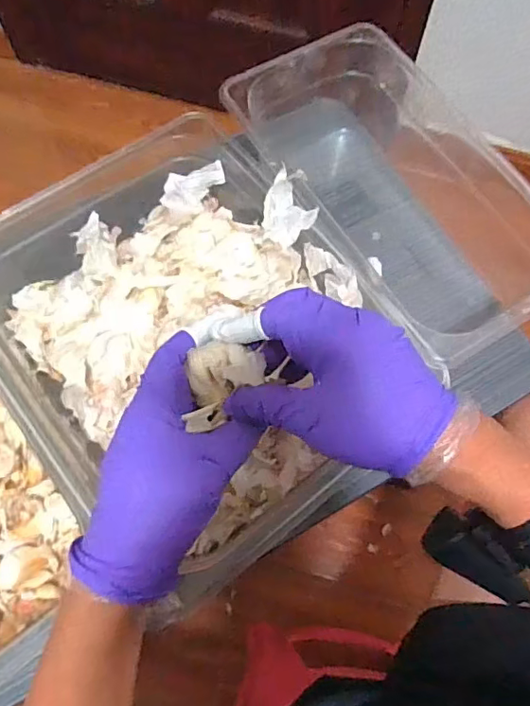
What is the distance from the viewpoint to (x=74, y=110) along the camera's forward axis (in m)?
1.23

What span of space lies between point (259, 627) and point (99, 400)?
22.44 inches

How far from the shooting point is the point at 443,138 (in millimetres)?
490

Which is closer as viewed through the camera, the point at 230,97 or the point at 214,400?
the point at 214,400

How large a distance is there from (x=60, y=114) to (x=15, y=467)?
1068 mm

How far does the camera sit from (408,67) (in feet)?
1.61

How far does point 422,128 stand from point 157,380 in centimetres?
36.5

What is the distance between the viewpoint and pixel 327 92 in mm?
527

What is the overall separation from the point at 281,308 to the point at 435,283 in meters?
0.26

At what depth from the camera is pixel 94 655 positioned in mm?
271

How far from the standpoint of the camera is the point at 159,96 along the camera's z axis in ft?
4.11

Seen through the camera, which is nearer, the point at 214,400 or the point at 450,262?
the point at 214,400

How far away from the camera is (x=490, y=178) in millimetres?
464

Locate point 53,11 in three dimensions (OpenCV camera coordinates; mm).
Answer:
(-427, -692, 1111)

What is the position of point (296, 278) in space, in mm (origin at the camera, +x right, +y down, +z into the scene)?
(27, -62, 449)

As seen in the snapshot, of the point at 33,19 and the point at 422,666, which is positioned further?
the point at 33,19

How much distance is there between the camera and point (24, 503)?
0.40m

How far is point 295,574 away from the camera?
0.89 meters

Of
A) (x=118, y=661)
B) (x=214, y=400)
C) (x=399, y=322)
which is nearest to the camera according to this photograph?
(x=118, y=661)

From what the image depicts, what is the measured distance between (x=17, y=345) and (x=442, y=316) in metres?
0.39

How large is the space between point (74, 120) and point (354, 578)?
1127 millimetres

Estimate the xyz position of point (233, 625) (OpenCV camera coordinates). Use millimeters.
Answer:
(-50, 433, 849)

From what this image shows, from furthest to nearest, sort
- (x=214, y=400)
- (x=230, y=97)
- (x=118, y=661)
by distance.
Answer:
(x=230, y=97) → (x=214, y=400) → (x=118, y=661)
